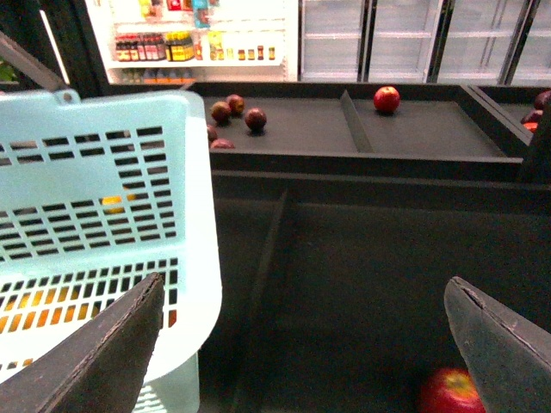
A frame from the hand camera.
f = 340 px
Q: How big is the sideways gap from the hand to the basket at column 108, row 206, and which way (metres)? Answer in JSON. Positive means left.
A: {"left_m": 0.200}
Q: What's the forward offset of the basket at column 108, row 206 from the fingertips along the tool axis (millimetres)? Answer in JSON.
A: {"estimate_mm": 263}
